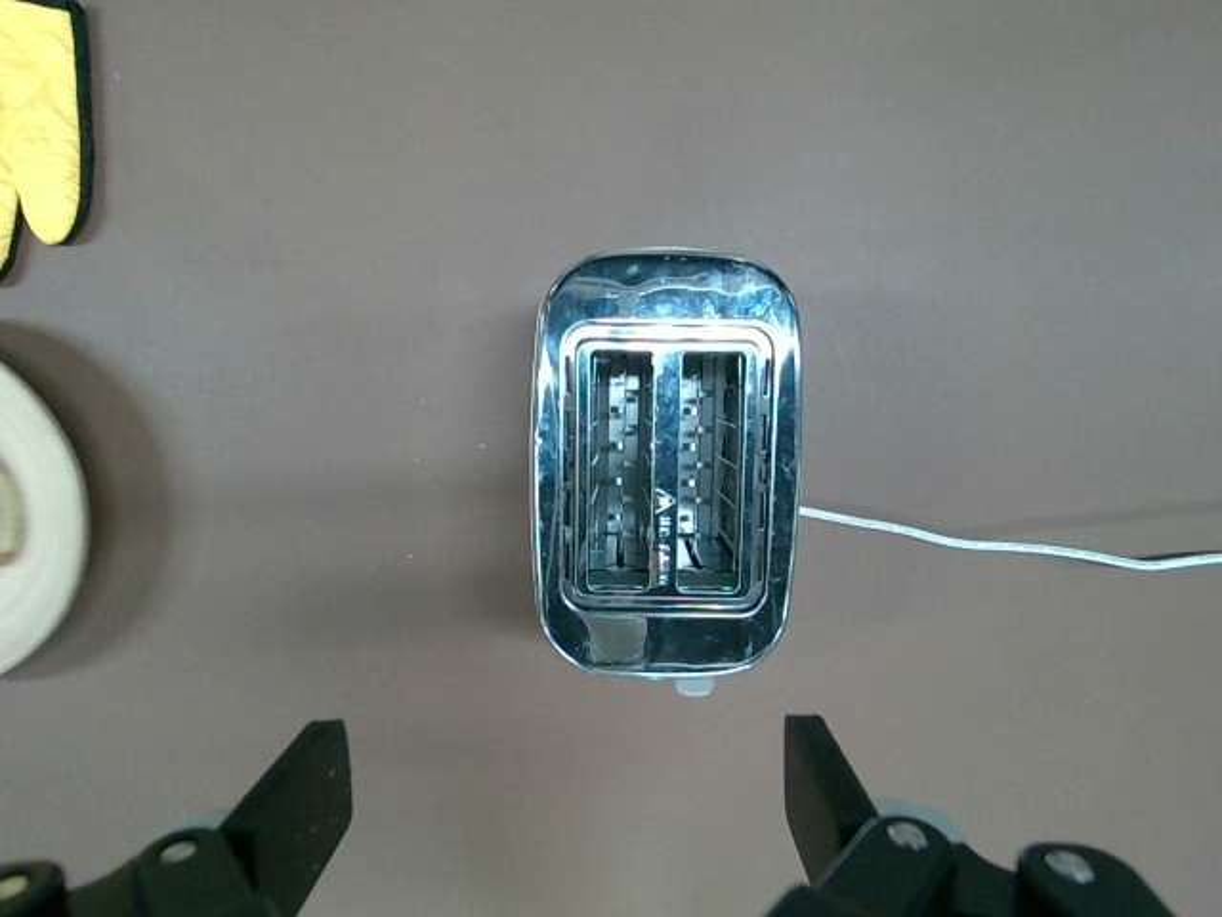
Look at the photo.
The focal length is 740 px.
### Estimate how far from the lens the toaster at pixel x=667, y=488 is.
Around 16.8 in

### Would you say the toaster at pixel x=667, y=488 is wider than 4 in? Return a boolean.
True

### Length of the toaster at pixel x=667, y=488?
Around 9.7 in

